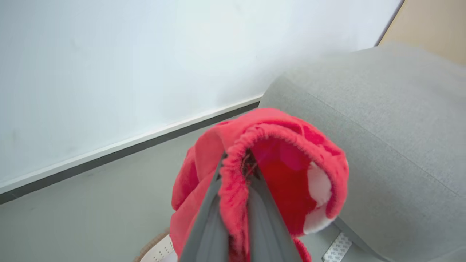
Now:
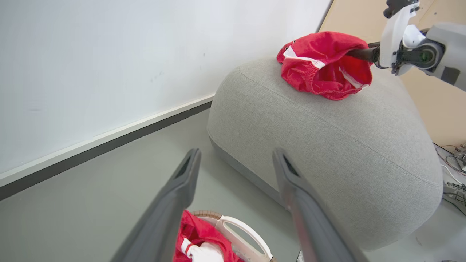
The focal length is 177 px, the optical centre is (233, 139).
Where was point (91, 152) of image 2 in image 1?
[164, 136]
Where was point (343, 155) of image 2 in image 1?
[376, 163]
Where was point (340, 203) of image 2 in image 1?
[370, 209]
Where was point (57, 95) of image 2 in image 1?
[147, 93]
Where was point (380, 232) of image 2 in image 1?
[410, 246]
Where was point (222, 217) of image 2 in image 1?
hidden
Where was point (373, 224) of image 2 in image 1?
[403, 236]
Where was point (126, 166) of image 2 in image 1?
[187, 150]
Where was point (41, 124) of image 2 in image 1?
[135, 113]
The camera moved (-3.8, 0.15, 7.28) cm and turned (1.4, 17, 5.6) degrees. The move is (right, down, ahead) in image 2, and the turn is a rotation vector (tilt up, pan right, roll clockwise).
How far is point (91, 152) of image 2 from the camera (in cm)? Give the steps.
Same point in image 1: (164, 136)
Lens distortion: small
Without the rotation = (164, 136) rotated by (-1.4, -17, -5.6) degrees = (94, 151)
Disparity in x = 94 − 91 = 3 px, too small to triangulate
Depth by eye ≈ 49.6 cm
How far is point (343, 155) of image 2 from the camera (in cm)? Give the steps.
Same point in image 1: (376, 163)
Lens distortion: too large to triangulate
Depth by eye ≈ 34.8 cm
